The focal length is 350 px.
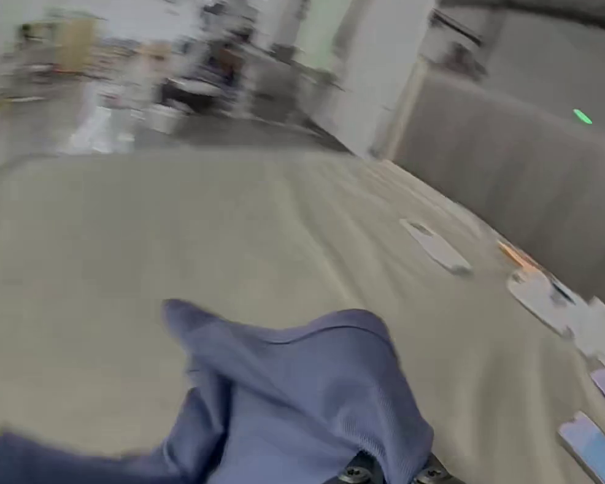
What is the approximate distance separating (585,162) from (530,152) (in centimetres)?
13.1

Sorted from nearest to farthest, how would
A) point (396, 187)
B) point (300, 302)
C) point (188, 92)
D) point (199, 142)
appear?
1. point (300, 302)
2. point (396, 187)
3. point (199, 142)
4. point (188, 92)

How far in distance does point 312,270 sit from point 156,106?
11.992ft

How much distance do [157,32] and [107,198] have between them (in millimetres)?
5585

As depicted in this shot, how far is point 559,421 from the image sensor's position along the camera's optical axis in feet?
0.900

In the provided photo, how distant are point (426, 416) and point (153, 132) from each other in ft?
10.610

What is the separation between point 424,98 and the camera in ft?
3.027

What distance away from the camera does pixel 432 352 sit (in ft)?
1.173

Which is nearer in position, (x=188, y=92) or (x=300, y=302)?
(x=300, y=302)

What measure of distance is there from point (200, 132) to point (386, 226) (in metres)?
2.877

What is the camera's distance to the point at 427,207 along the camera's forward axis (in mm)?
788

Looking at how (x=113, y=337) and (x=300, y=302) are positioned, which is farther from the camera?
(x=300, y=302)

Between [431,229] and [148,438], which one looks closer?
[148,438]

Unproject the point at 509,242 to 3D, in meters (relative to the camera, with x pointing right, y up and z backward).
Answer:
(0.460, 0.012, -0.693)

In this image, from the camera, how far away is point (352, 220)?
0.638 m

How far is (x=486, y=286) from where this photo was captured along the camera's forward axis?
515 mm

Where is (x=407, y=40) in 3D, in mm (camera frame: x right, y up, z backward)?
(669, 1520, -2274)

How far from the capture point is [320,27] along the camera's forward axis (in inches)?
132.66

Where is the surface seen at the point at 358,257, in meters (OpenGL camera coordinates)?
(0.084, -0.023, -0.524)

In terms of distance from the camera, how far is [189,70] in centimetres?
367.3

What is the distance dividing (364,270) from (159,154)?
1.982ft

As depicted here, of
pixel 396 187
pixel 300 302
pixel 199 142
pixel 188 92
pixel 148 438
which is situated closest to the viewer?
pixel 148 438

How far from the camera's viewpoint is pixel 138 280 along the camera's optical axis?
0.392 m
